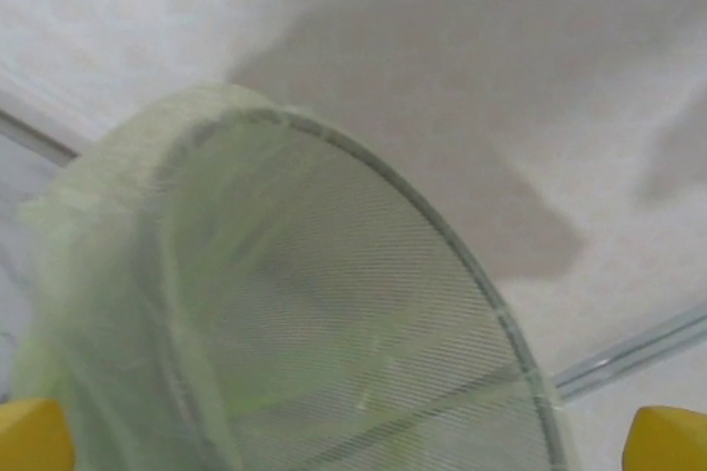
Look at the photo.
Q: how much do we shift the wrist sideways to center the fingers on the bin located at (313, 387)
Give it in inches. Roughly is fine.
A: Maybe 1 inch left.
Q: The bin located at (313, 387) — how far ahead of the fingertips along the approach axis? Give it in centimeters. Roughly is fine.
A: Approximately 27 centimeters.
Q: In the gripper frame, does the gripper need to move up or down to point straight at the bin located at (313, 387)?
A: Move down.
